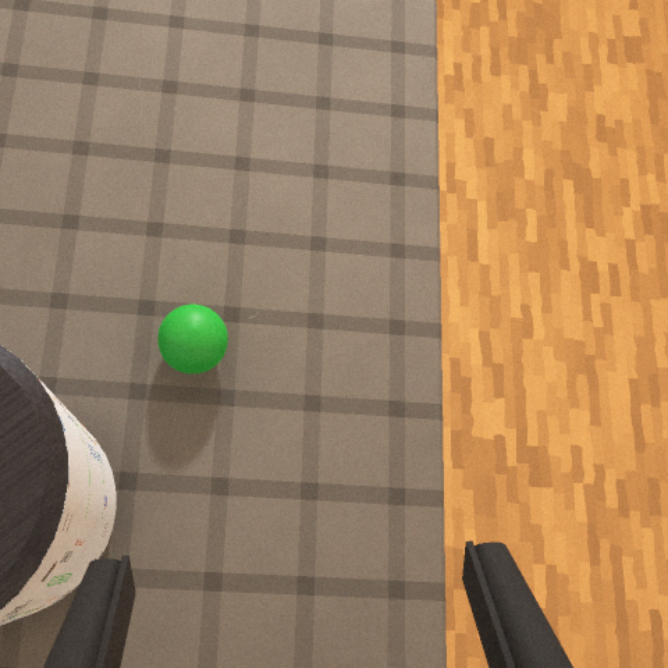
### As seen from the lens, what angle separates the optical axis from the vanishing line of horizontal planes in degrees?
71

